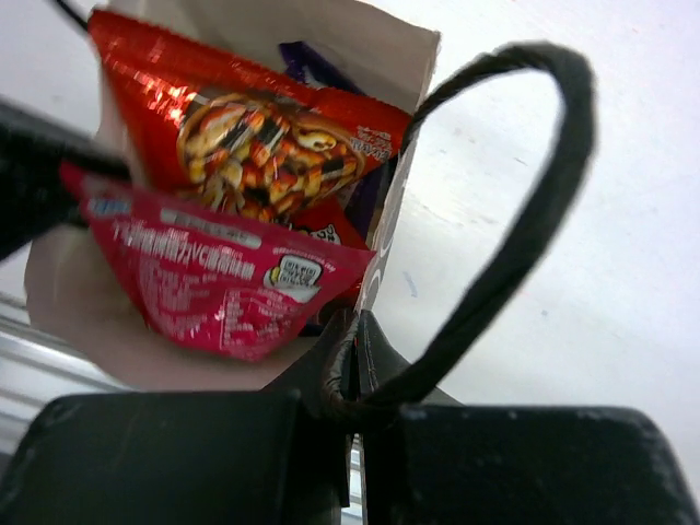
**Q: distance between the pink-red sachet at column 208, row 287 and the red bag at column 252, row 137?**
5 centimetres

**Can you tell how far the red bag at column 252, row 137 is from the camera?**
14 centimetres

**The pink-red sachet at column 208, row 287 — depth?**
14 centimetres

